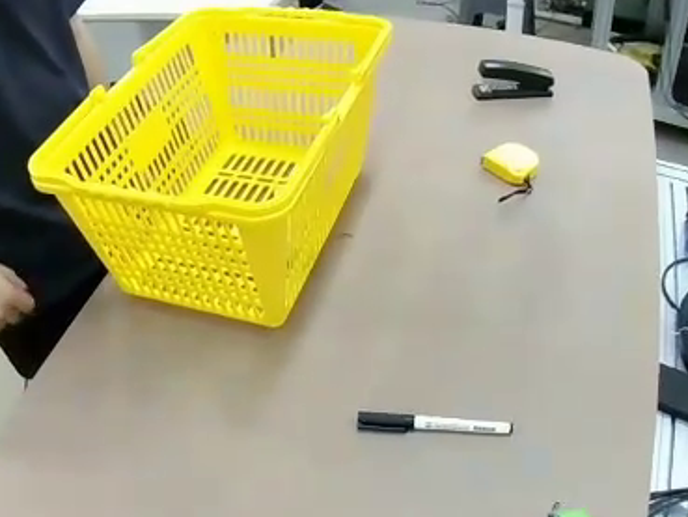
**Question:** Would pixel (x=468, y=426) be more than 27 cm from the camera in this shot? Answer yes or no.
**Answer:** yes

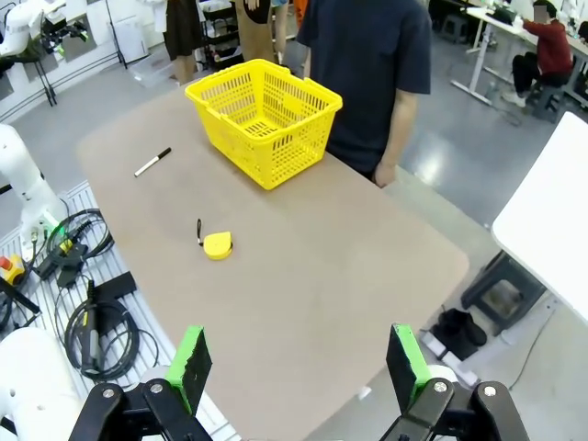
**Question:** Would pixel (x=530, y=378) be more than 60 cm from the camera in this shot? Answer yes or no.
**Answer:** yes

